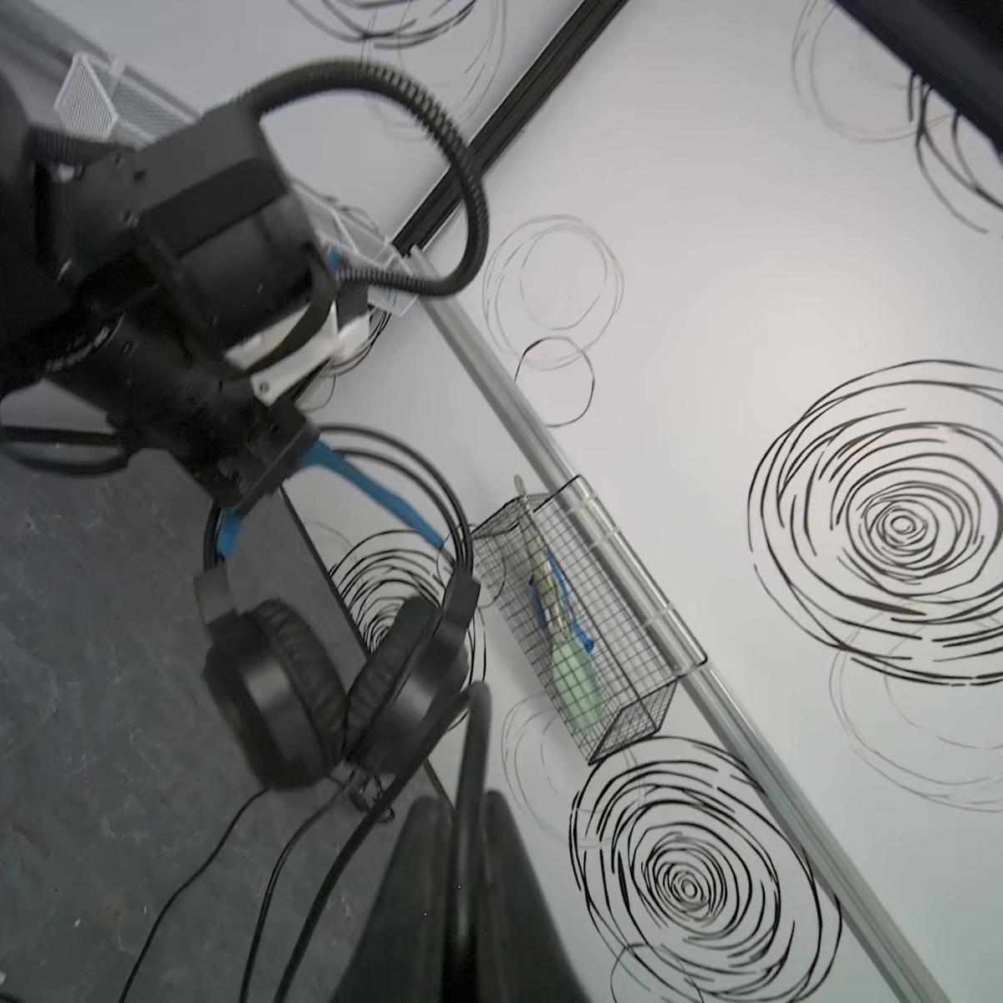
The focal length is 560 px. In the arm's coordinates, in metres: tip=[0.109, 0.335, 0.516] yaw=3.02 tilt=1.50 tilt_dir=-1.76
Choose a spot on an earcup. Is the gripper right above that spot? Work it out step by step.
Earcup: at (376, 684)
Spot straight below the gripper: below the picture
Error right in the picture ≈ 0.075 m
Error up in the picture ≈ 0.160 m
Picture right, in the arm's axes = (cos(yaw), sin(yaw)) = (cos(3.02), sin(3.02)) = (-0.993, 0.121)
Picture up, in the arm's axes = (-sin(yaw), cos(yaw)) = (-0.121, -0.993)
Move = error right × picture right + error up × picture up = 0.075 × (-0.993, 0.121) + 0.160 × (-0.121, -0.993) = (-0.094, -0.150) m
Goal = tip + move = (0.109, 0.335) + (-0.094, -0.150) = (0.015, 0.185) m
Distance to move = √((-0.094)² + (-0.150)²) = 0.177 m
Lined up (within 0.02 m)? 0.177 ≥ 0.02, so no
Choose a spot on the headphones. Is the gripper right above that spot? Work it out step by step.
Headphones: at (309, 725)
Spot straight below the gripper: below the picture
Error right in the picture ≈ 0.052 m
Error up in the picture ≈ 0.135 m
Picture right, in the arm's axes = (cos(yaw), sin(yaw)) = (cos(3.02), sin(3.02)) = (-0.993, 0.121)
Picture up, in the arm's axes = (-sin(yaw), cos(yaw)) = (-0.121, -0.993)
Move = error right × picture right + error up × picture up = 0.052 × (-0.993, 0.121) + 0.135 × (-0.121, -0.993) = (-0.068, -0.128) m
Goal = tip + move = (0.109, 0.335) + (-0.068, -0.128) = (0.041, 0.207) m
Distance to move = √((-0.068)² + (-0.128)²) = 0.145 m
Lined up (within 0.02 m)? 0.145 ≥ 0.02, so no
